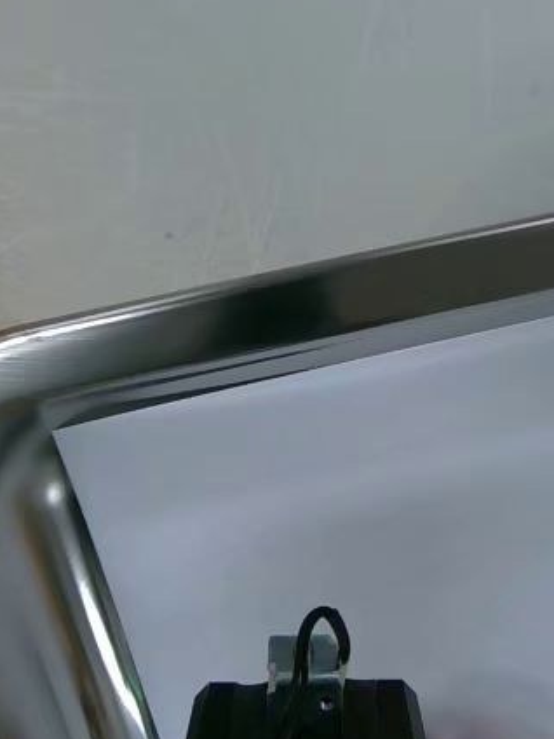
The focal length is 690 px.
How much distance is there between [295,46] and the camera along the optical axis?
129mm

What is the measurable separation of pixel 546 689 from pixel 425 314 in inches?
4.33

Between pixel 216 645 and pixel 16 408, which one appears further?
pixel 216 645

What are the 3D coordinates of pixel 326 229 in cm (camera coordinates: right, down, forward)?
(1.0, -2.8, 13.7)

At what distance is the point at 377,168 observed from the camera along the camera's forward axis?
0.13 meters

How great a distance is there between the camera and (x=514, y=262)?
109mm

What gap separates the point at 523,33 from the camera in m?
0.13

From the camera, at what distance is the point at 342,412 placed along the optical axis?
14.4 cm

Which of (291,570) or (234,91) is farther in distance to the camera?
(291,570)

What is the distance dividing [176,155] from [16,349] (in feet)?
0.16

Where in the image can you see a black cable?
(342, 645)

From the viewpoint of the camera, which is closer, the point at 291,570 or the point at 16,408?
the point at 16,408

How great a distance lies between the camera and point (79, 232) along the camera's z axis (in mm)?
136

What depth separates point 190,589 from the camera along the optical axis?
0.500 ft

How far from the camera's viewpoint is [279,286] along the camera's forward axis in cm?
10.9

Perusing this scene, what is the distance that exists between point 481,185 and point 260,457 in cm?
7.2

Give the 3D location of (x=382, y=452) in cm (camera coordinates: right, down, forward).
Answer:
(2.3, 1.8, 14.6)

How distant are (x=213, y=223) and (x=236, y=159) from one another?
0.01 m
